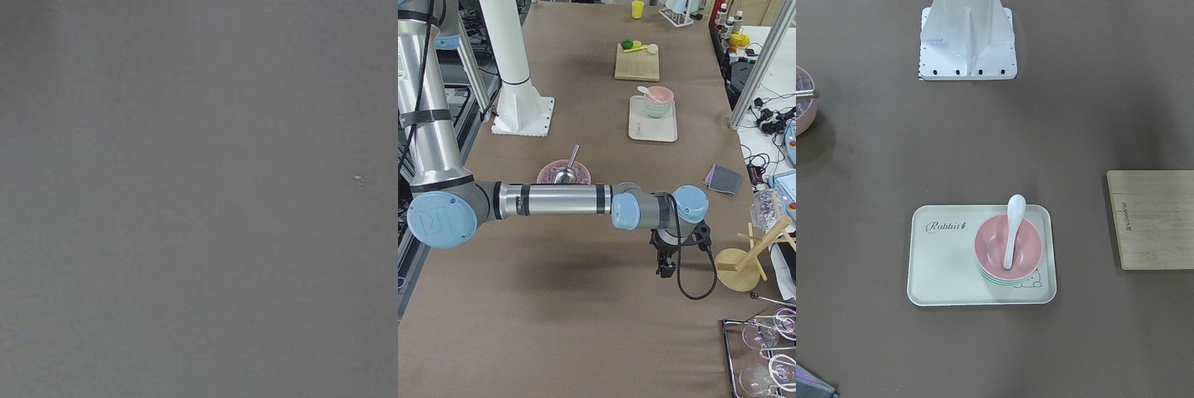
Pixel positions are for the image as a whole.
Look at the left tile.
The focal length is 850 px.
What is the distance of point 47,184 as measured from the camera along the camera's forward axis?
36.7 centimetres

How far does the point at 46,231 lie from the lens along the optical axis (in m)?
0.37

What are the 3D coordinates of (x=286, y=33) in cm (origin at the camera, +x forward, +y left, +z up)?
(35.9, -3.7, 7.0)

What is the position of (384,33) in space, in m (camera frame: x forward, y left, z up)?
(0.354, -0.079, 0.070)

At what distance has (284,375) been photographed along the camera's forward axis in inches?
13.84

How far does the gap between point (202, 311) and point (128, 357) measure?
37 mm

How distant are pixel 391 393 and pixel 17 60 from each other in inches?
8.36

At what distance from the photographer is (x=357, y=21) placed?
35.6 centimetres

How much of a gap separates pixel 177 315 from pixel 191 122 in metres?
0.08

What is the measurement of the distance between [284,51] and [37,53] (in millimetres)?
106

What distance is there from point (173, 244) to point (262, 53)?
0.294ft

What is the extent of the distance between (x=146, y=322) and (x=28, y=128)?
9.7cm

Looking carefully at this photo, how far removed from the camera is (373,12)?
1.165 ft

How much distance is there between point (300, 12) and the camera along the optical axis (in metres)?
0.36

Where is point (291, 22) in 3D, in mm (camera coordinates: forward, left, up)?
(359, -39, 75)

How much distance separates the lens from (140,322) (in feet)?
1.18

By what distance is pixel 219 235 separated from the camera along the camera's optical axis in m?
0.36

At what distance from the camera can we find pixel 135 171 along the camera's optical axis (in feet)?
1.19
